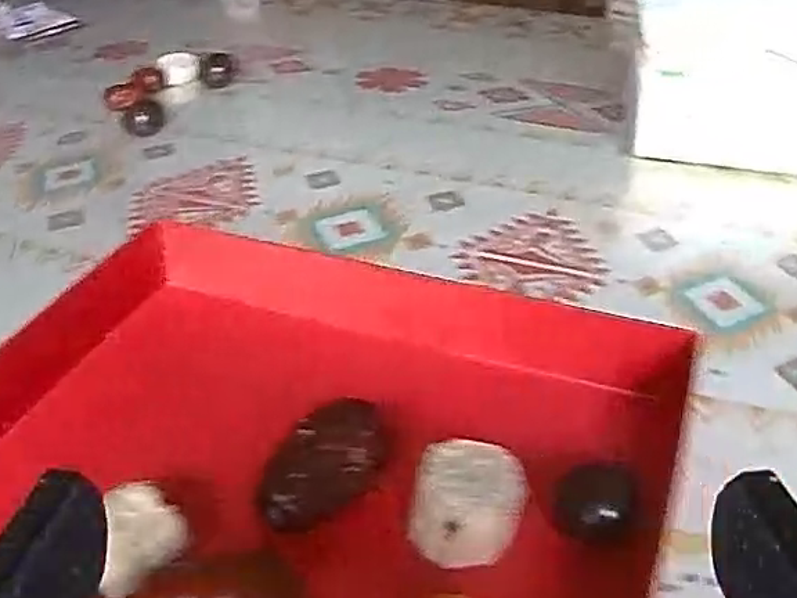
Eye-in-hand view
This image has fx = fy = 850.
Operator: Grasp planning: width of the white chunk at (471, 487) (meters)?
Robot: I'd estimate 0.032m.
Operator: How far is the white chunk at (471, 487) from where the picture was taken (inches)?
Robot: 9.5in or so.
